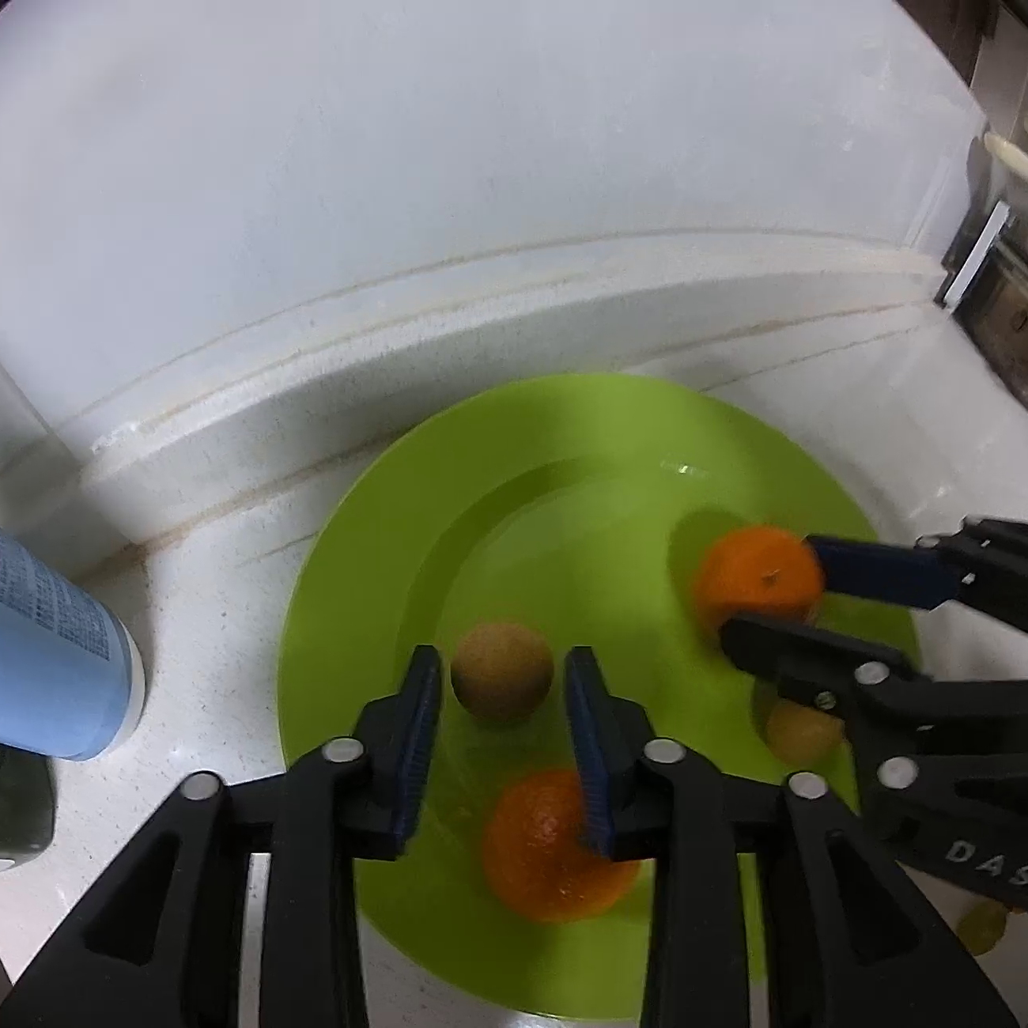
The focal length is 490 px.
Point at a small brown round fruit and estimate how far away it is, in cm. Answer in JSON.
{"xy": [501, 669], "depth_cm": 11.3}
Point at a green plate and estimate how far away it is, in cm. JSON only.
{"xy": [367, 554], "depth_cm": 14.5}
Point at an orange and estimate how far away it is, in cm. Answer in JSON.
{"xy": [549, 851], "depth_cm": 8.8}
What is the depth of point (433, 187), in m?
0.122
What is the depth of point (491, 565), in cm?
15.8
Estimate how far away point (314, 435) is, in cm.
16.9
